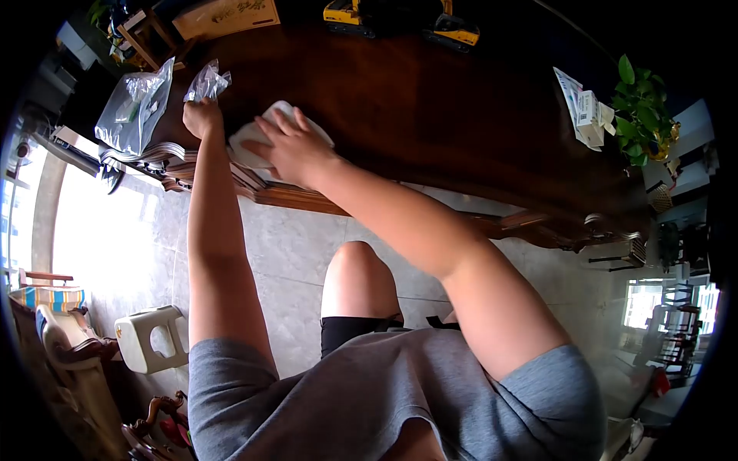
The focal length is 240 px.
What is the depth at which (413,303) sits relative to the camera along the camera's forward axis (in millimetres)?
849

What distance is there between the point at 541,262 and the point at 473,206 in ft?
1.788

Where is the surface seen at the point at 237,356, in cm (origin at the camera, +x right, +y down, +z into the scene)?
(-12.3, 12.3, 17.9)

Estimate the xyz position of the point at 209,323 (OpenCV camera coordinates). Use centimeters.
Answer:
(-16.5, 10.1, 19.6)

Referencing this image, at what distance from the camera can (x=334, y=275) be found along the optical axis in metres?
0.577

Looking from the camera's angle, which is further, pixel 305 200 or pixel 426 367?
pixel 305 200

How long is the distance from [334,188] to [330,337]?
15.86 inches

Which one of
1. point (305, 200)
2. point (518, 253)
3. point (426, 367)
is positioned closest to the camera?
point (426, 367)

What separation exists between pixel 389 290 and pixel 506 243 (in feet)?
2.107

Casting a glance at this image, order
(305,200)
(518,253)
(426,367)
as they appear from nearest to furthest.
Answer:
(426,367) → (305,200) → (518,253)

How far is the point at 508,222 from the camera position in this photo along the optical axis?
2.127ft

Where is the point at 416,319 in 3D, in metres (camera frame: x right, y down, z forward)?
(0.200, 0.347, 0.844)

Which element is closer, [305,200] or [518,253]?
[305,200]

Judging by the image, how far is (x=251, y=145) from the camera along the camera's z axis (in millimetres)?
351

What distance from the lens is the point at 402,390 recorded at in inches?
7.42

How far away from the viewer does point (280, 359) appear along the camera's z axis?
0.805 m

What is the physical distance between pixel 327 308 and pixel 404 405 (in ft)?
1.381

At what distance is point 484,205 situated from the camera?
0.762 metres

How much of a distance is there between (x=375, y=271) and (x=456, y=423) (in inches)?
17.35

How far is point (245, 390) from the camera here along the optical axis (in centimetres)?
15.3

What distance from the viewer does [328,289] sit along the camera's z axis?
1.888 feet

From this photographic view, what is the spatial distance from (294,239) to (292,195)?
212mm
